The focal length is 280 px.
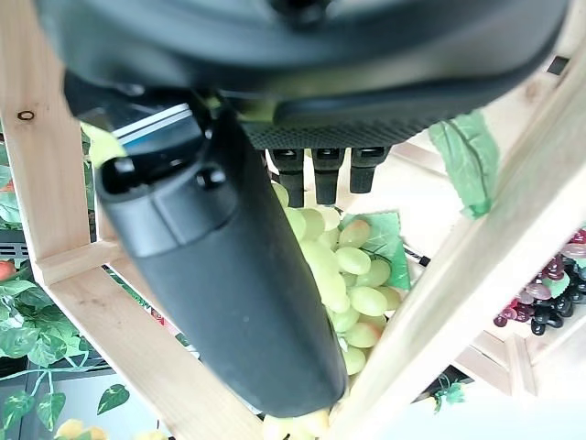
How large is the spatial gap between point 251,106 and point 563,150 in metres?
0.133

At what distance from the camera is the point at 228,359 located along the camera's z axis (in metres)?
0.067

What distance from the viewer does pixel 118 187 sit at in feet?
0.163

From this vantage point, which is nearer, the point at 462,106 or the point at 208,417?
the point at 462,106

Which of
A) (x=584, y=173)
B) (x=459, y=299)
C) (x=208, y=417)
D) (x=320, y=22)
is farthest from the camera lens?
(x=208, y=417)

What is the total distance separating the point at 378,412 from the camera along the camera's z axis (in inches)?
6.97

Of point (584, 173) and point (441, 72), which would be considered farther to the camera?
point (584, 173)

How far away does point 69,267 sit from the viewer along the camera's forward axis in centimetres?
37.3

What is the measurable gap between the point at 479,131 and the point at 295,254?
13.0 cm

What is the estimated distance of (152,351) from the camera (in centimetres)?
33.1

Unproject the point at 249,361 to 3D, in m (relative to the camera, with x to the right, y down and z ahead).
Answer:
(-0.011, 0.033, 0.069)

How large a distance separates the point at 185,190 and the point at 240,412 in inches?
12.73

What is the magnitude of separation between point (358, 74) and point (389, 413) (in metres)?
0.199

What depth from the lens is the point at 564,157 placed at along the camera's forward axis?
4.32 inches

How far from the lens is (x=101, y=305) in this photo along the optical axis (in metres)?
0.367

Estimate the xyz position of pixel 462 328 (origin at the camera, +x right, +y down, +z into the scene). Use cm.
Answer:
(8.3, 4.9, 13.4)

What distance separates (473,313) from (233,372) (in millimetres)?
116

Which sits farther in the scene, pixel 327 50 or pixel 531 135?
pixel 531 135

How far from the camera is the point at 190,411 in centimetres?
28.7

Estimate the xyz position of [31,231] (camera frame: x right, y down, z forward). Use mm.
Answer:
(-305, 6, 322)

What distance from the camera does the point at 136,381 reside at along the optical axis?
0.983 ft

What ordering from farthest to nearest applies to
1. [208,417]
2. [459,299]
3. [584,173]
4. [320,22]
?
[208,417] > [459,299] > [584,173] > [320,22]

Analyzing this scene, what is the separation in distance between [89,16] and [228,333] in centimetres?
6.1
